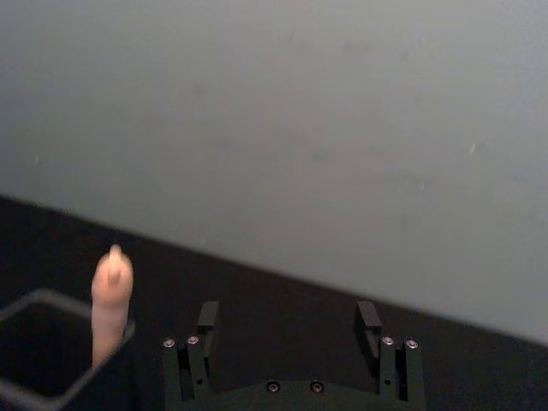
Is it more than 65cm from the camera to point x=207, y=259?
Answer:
No
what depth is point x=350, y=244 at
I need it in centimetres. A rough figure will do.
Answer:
Approximately 42cm
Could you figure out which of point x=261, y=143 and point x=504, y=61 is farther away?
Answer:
Point x=261, y=143
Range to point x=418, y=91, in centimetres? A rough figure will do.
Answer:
Approximately 34cm
